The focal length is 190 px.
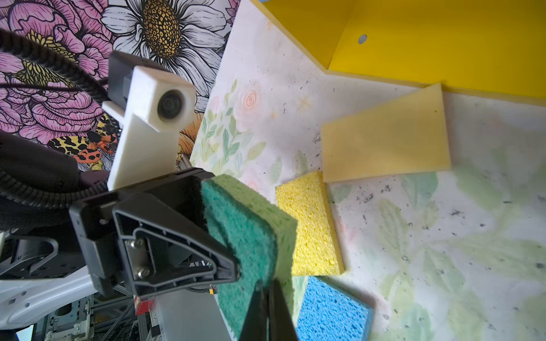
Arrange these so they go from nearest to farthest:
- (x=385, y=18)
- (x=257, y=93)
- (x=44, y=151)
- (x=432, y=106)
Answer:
(x=44, y=151) → (x=432, y=106) → (x=385, y=18) → (x=257, y=93)

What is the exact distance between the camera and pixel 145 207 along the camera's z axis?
0.381 ft

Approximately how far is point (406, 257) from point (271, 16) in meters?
0.256

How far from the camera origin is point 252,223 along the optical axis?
0.085 metres

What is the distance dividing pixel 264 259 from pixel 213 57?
1.878 feet

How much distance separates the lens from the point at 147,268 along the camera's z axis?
123mm

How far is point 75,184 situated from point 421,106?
0.308 meters

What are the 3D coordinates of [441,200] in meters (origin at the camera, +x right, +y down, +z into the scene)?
(0.158, 0.017, 0.174)

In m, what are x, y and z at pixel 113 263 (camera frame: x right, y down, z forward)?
(-0.100, 0.050, 0.123)

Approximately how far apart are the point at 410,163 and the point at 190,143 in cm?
57.9

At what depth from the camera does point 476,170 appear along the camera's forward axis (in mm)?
160

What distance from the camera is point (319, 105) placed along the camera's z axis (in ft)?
0.891

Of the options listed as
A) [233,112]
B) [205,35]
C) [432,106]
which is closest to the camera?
[432,106]

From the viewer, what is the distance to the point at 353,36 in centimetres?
23.1

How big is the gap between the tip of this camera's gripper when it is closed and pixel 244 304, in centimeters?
2.0

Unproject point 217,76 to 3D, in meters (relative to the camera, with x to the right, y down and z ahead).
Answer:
(-0.128, -0.251, 0.490)

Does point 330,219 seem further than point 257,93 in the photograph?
No

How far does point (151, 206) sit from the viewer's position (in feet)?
0.388

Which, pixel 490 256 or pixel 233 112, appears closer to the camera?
pixel 490 256

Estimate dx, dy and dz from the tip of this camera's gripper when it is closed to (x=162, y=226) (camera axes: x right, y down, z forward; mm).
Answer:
(-58, -26, 13)

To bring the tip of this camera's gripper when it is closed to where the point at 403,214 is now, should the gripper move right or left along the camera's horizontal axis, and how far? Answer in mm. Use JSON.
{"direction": "right", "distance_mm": 138}

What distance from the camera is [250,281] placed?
0.096 meters

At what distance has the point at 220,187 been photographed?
0.110 m

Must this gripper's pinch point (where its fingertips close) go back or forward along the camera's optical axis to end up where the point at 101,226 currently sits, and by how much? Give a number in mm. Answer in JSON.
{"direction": "forward", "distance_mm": 27}

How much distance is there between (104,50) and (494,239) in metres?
0.649

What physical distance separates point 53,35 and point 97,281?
48.0 centimetres

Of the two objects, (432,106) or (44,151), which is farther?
(432,106)
